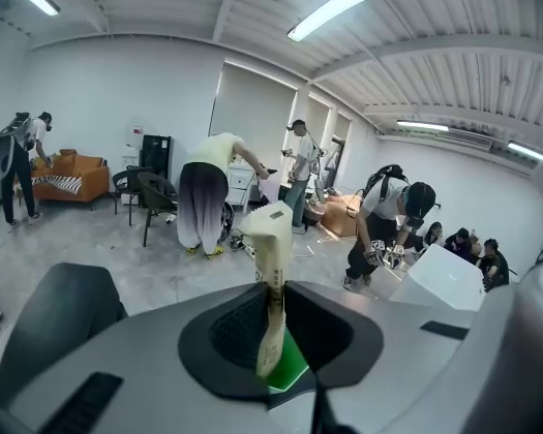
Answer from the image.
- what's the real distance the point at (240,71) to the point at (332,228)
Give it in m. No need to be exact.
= 3.21
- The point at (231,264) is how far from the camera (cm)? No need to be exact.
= 142
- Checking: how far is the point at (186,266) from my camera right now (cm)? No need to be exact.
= 124
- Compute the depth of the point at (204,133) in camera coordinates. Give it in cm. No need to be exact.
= 220
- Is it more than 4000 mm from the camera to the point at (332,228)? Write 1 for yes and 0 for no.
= 0
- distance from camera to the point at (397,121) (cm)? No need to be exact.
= 262
